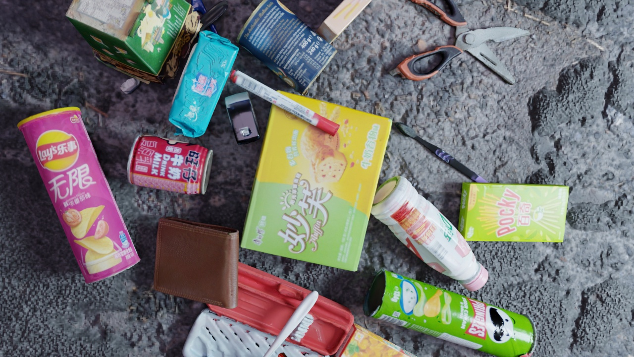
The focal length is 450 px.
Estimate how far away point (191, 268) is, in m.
0.573
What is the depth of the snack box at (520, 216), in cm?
66.8
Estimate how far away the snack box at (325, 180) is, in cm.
60.7
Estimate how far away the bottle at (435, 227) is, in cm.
63.8
